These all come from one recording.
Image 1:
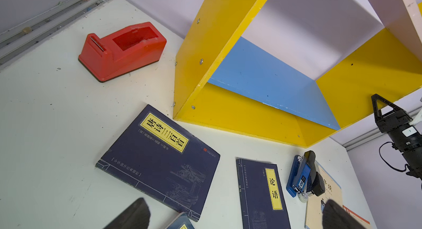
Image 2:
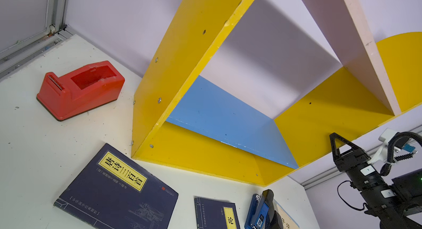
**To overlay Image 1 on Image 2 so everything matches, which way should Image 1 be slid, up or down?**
down

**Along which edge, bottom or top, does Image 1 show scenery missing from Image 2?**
bottom

